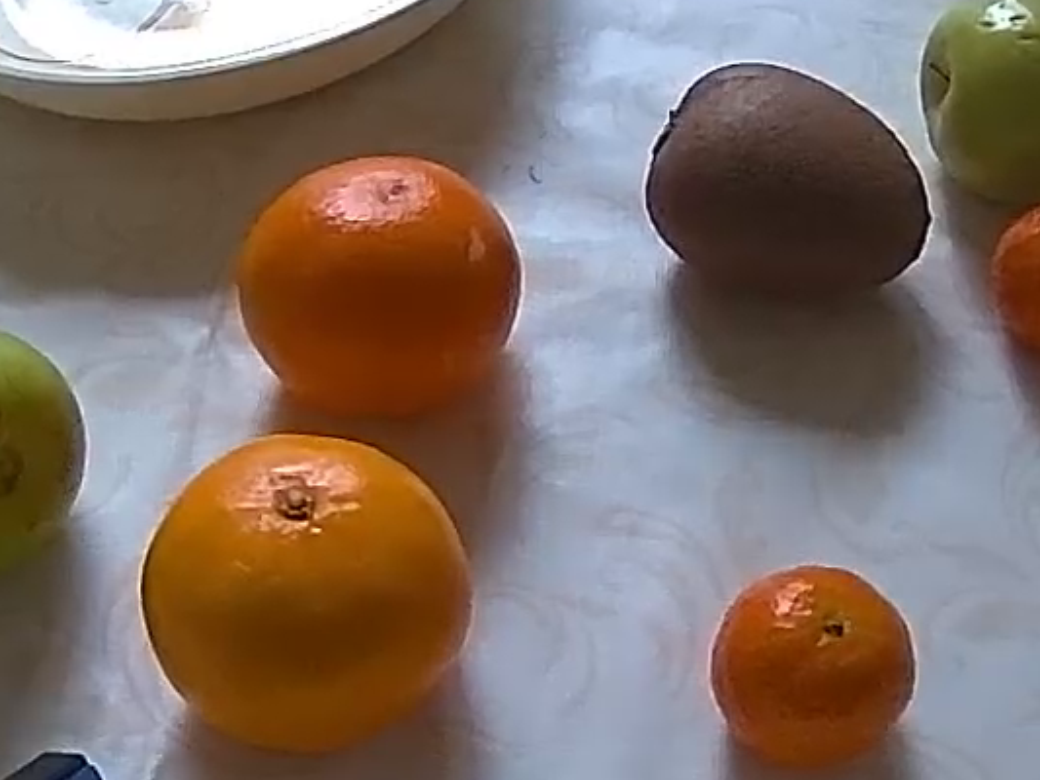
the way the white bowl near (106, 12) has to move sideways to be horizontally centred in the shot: right.
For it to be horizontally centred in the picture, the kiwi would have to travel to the left.
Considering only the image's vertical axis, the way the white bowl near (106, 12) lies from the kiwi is up.
